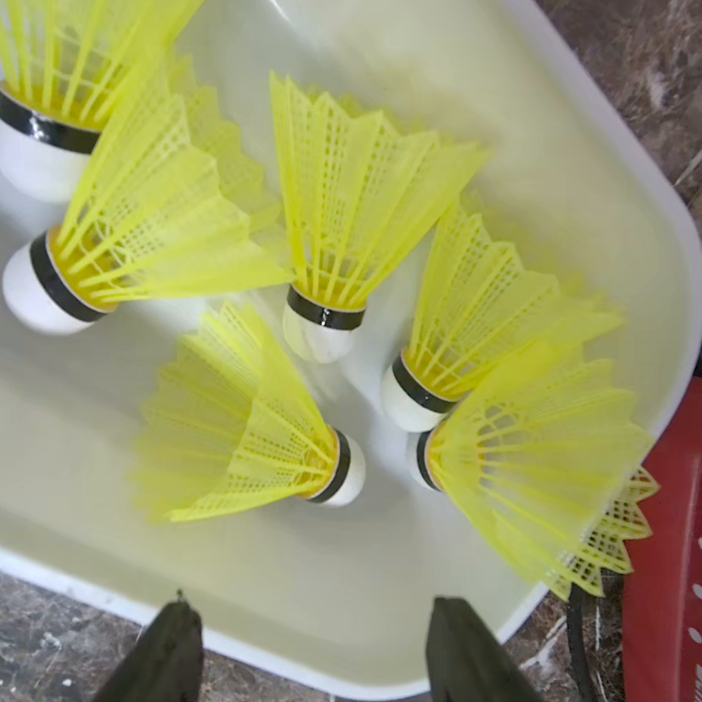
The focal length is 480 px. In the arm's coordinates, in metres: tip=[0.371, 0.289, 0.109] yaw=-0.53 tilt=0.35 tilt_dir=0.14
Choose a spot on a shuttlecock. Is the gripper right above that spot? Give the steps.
Shuttlecock: pixel (248, 445)
Where the gripper would land: (271, 489)
Offset right in the picture ≈ -0.007 m
Offset up in the picture ≈ 0.013 m
Picture right, in the arm's axes = (cos(yaw), sin(yaw)) = (cos(-0.53), sin(-0.53)) = (0.863, -0.506)
Picture up, in the arm's axes = (-sin(yaw), cos(yaw)) = (0.506, 0.863)
Move = offset right · picture right + offset up · picture up = -0.007 · (0.863, -0.506) + 0.013 · (0.506, 0.863) = (0.001, 0.015) m
New position = tip + move = (0.371, 0.289) + (0.001, 0.015) = (0.372, 0.304) m
Length of the move = √(0.001² + 0.015²) = 0.015 m
Lined up (within 0.02 m)? 0.015 < 0.02, so yes
